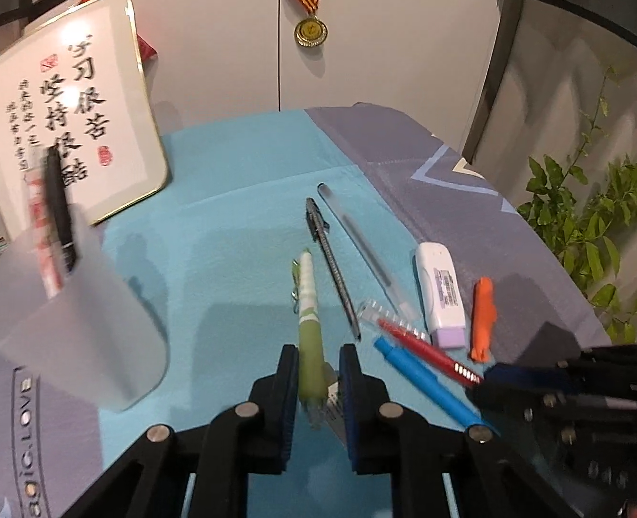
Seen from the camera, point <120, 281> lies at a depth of 11.7cm.
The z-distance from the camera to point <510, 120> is 64.0cm.
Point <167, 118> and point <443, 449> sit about 64.0cm from each other.
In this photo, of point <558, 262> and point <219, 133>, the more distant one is point <219, 133>.
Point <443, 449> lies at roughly 6.1cm from the camera.
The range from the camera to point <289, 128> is 34.9cm.
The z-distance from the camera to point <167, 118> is 48.6cm.
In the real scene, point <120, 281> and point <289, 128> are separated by 29.8cm, point to point.
